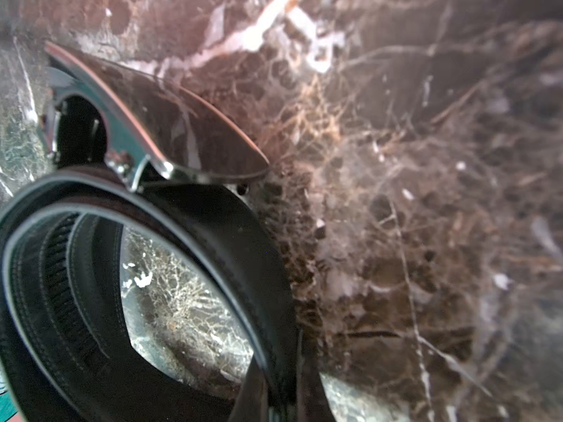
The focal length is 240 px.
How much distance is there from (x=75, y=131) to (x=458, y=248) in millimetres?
110

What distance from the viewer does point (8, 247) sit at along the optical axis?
0.089m

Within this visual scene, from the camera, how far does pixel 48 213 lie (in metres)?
0.077

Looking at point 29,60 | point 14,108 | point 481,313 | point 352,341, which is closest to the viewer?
point 481,313

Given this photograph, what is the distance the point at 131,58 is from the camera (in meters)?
0.112

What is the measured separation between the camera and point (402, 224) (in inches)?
2.77

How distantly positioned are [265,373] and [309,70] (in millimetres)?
86

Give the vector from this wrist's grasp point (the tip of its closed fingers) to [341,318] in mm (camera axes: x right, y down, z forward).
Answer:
(22, -16, -9)

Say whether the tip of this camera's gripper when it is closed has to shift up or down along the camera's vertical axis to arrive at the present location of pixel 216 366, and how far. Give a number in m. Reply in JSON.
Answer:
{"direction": "down", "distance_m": 0.026}

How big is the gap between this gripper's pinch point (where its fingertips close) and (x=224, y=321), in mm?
35

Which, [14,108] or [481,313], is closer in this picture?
[481,313]

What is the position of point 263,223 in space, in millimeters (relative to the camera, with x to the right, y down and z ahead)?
(-7, 5, 94)

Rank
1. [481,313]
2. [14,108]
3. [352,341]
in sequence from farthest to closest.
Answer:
[14,108], [352,341], [481,313]

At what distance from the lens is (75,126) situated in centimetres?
6.5

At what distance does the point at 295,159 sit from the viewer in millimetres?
82

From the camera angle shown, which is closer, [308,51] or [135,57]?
[308,51]

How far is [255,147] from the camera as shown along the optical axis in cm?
8.7

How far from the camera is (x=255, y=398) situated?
2.53 inches

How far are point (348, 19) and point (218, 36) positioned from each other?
0.156ft

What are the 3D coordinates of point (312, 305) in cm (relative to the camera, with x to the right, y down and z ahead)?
(1.2, 3.4, 9.0)

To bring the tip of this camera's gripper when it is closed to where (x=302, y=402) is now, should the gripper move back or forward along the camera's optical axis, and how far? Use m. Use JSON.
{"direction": "back", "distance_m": 0.031}

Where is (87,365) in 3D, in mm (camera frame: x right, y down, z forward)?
(-104, 77, 123)

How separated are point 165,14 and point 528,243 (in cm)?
14.1

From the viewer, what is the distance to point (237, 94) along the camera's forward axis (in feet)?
0.290

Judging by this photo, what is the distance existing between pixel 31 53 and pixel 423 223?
0.244 m

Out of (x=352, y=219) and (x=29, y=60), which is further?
(x=29, y=60)
